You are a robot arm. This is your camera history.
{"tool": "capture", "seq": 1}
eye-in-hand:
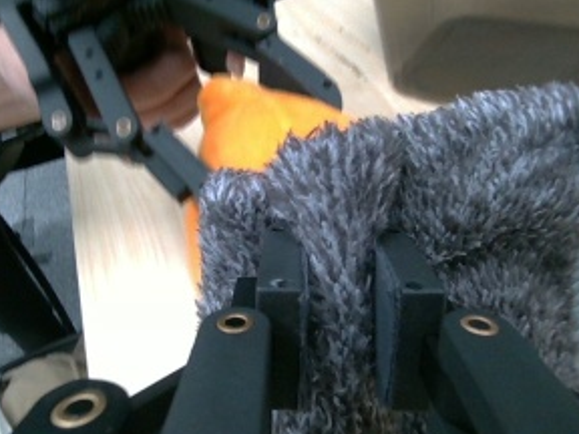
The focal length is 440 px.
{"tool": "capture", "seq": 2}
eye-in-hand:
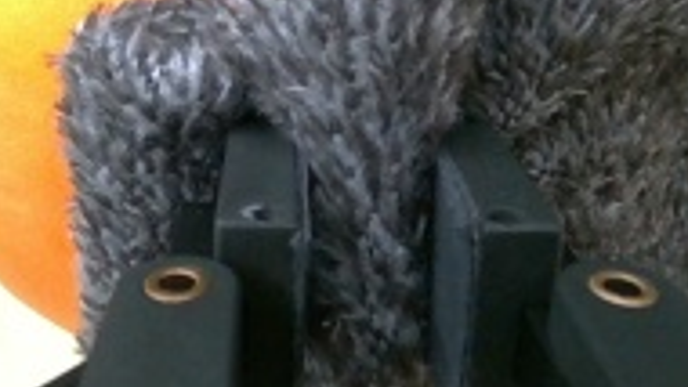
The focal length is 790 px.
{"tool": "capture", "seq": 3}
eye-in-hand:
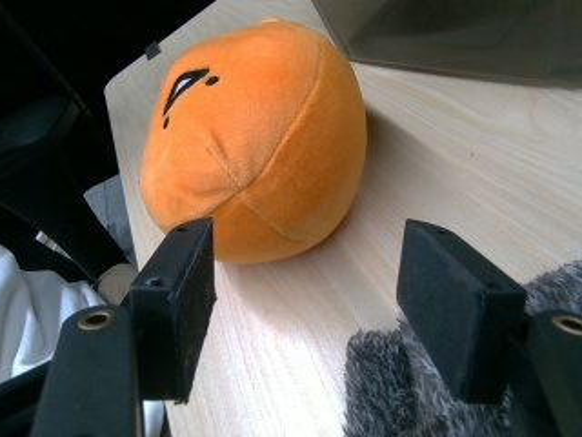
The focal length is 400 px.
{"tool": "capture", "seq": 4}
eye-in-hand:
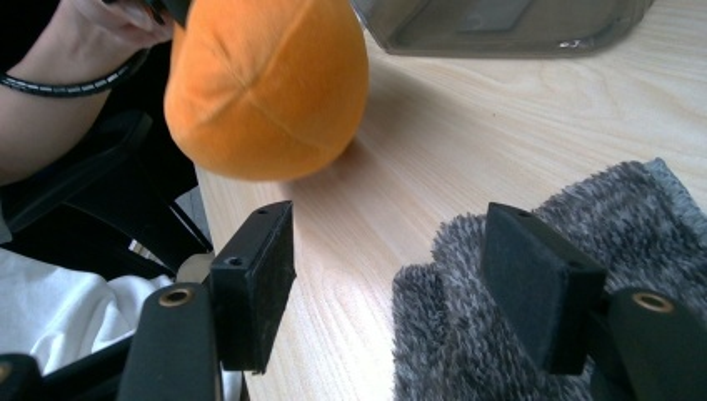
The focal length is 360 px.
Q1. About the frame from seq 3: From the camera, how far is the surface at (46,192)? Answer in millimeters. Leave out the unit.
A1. 453

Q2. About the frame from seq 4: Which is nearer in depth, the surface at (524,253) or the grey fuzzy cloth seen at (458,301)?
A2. surface at (524,253)

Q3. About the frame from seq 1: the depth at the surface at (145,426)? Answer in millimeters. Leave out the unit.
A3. 62

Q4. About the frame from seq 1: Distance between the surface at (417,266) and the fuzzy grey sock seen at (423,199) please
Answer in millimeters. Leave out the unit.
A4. 18

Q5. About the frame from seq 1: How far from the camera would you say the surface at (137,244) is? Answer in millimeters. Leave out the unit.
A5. 304

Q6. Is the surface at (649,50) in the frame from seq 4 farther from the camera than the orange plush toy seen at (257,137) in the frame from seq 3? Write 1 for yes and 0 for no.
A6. 1

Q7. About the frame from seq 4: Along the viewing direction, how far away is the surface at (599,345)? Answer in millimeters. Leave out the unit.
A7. 61

